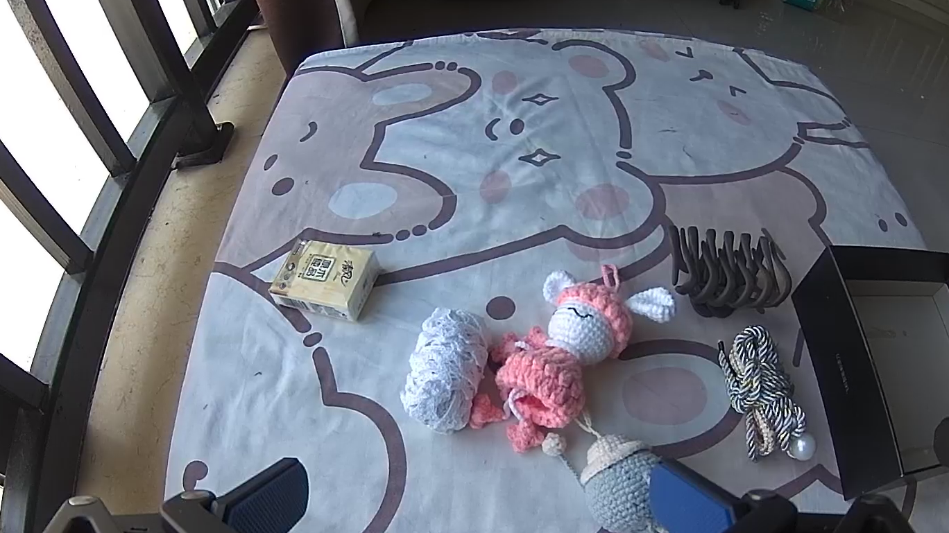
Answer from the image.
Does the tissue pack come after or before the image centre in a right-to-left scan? after
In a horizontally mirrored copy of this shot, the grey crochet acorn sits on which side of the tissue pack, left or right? left
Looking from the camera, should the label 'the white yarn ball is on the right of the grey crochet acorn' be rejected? yes
